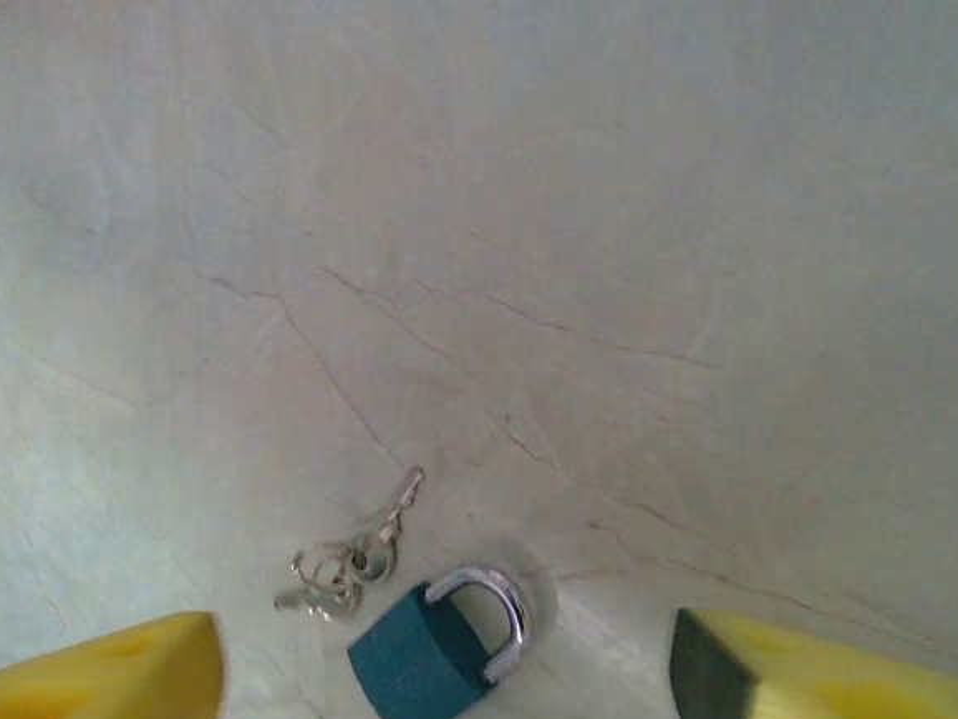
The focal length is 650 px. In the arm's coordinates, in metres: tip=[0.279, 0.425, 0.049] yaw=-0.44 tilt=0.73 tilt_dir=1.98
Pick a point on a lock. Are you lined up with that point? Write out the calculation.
Lock: at (425, 663)
Spot straight below the gripper: (548, 588)
Error right in the picture ≈ -0.021 m
Error up in the picture ≈ -0.016 m
Picture right, in the arm's axes = (cos(yaw), sin(yaw)) = (cos(-0.44), sin(-0.44)) = (0.905, -0.426)
Picture up, in the arm's axes = (-sin(yaw), cos(yaw)) = (0.426, 0.905)
Move = error right · picture right + error up · picture up = -0.021 · (0.905, -0.426) + (-0.016) · (0.426, 0.905) = (-0.026, -0.006) m
Target = tip + move = (0.279, 0.425) + (-0.026, -0.006) = (0.253, 0.419) m
Distance to move = √((-0.026)² + (-0.006)²) = 0.027 m
Lined up (within 0.02 m)? 0.027 ≥ 0.02, so no
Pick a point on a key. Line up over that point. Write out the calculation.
Key: at (348, 559)
Spot straight below the gripper: (548, 588)
Error right in the picture ≈ -0.048 m
Error up in the picture ≈ -0.001 m
Picture right, in the arm's axes = (cos(yaw), sin(yaw)) = (cos(-0.44), sin(-0.44)) = (0.905, -0.426)
Picture up, in the arm's axes = (-sin(yaw), cos(yaw)) = (0.426, 0.905)
Move = error right · picture right + error up · picture up = -0.048 · (0.905, -0.426) + (-0.001) · (0.426, 0.905) = (-0.044, 0.020) m
Target = tip + move = (0.279, 0.425) + (-0.044, 0.020) = (0.235, 0.445) m
Distance to move = √((-0.044)² + 0.020²) = 0.048 m
Lined up before moving (within 0.02 m)? 0.048 ≥ 0.02, so no
